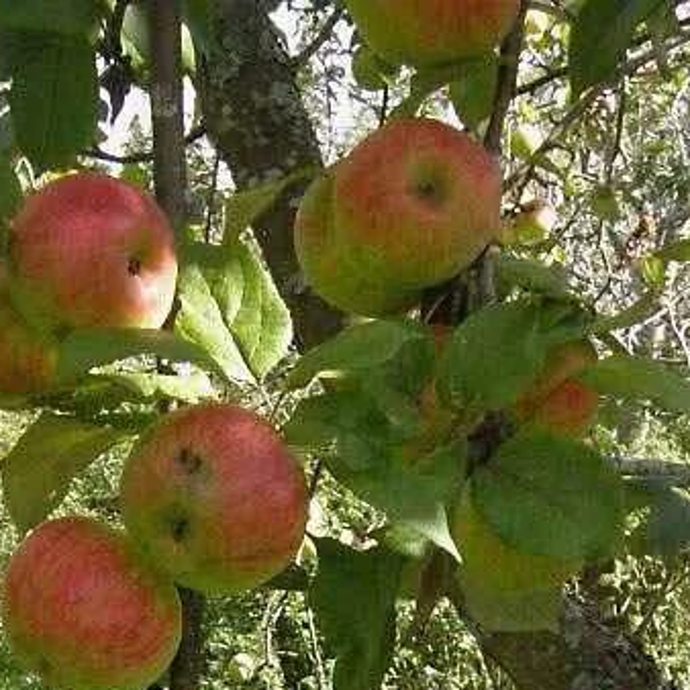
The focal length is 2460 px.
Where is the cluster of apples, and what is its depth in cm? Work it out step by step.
Position in the image: (170, 541)
Opposite edges: (27, 664), (280, 435)
Size in pixels = sqrt((280 - 27)^2 + (664 - 435)^2) = 341 px
True size ≈ 13.4 cm
Depth = focal length * true size / size in pixels = 2460 * 13.4 / 341 = 96.7 cm
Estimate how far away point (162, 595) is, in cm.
99.7
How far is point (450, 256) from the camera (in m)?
1.00
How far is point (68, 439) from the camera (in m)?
0.99
